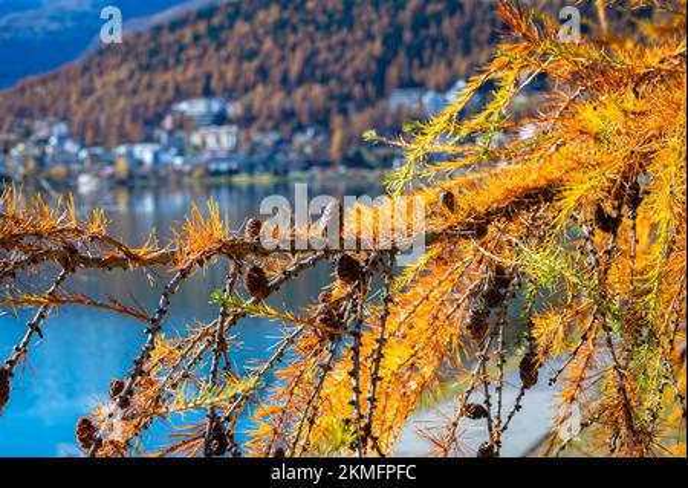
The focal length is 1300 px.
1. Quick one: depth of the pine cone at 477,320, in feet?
4.0 feet
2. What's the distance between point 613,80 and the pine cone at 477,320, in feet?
0.9 feet
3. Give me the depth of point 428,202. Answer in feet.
4.1 feet
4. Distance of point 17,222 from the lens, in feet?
3.6 feet
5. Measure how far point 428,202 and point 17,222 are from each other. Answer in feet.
1.3 feet
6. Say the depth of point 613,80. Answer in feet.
4.1 feet
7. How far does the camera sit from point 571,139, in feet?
4.1 feet
